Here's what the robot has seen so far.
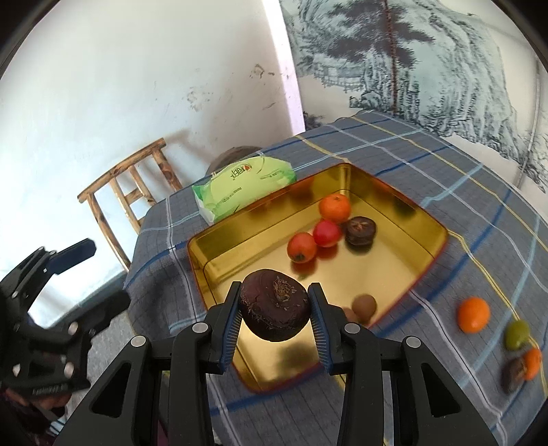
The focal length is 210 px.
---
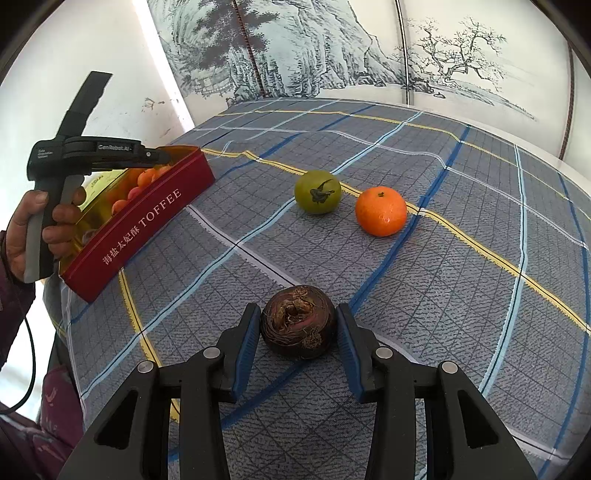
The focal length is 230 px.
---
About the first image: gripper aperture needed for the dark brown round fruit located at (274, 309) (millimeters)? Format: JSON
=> {"value_mm": 40}
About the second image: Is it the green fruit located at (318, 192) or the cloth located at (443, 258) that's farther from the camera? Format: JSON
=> {"value": "green fruit"}
